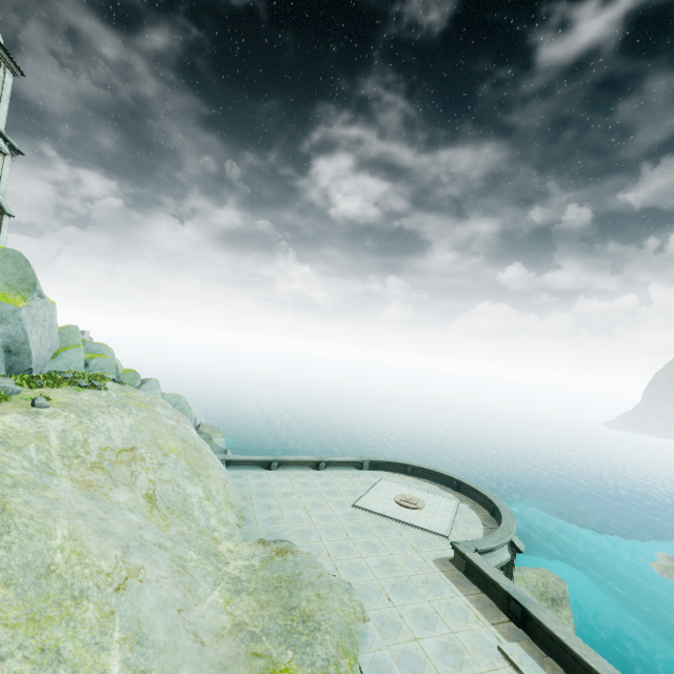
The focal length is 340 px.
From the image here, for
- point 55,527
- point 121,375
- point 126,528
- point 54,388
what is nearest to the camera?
point 55,527

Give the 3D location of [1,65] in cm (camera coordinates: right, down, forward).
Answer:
(-2387, -1930, 2398)

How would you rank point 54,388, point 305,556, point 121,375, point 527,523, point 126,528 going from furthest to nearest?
point 527,523 > point 121,375 > point 54,388 > point 305,556 > point 126,528

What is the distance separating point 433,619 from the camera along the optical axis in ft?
40.4

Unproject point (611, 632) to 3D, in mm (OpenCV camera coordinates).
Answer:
(24371, 26242, 29938)

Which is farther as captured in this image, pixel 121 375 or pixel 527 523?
pixel 527 523

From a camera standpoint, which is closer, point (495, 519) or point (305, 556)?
point (305, 556)

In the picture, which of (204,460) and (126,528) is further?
(204,460)

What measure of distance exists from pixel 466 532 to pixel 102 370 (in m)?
25.2

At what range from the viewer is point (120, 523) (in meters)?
11.3

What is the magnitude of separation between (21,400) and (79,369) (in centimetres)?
783

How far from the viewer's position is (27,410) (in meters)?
13.8

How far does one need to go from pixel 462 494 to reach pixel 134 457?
21.5m

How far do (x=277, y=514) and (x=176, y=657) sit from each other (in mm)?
9994

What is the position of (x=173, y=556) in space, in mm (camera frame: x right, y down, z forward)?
(-5638, 7559, 11602)

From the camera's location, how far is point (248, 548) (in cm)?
1485

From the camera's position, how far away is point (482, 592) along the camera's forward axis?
14156 millimetres

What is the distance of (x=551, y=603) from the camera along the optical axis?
82.3 feet

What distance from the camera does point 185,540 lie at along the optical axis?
1326 centimetres

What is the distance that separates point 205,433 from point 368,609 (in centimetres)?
1878

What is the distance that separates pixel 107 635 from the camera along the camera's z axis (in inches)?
324

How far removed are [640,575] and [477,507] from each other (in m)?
31.3

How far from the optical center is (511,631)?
12219mm
